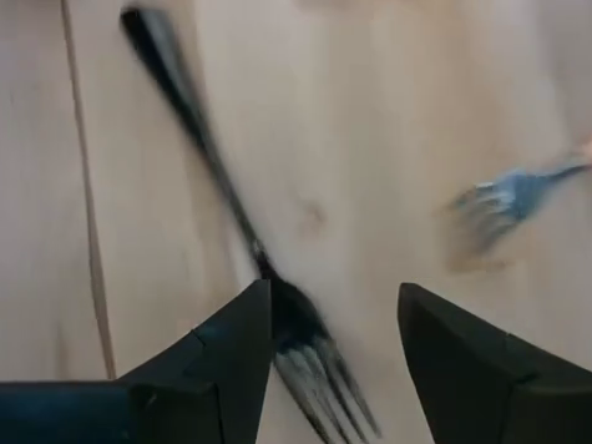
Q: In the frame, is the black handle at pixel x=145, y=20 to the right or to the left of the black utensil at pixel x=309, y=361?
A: Left.
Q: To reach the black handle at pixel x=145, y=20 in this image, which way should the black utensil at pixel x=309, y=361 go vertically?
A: Up.
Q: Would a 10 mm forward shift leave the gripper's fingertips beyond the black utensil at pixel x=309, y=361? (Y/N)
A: N.
